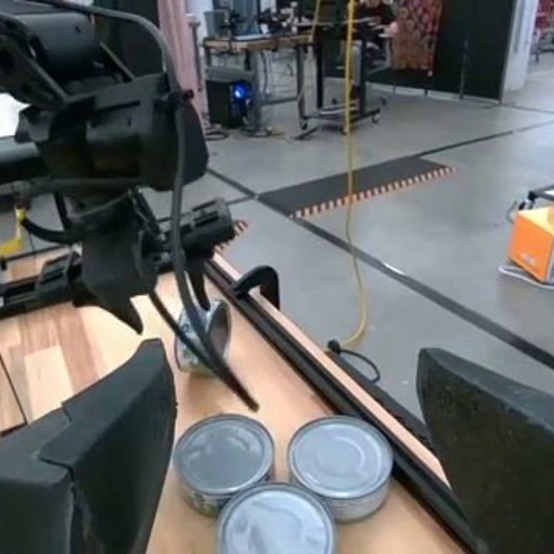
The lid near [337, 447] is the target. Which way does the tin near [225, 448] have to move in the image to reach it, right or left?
right
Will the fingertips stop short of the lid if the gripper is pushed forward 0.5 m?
No.
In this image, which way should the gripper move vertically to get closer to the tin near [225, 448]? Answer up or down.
down
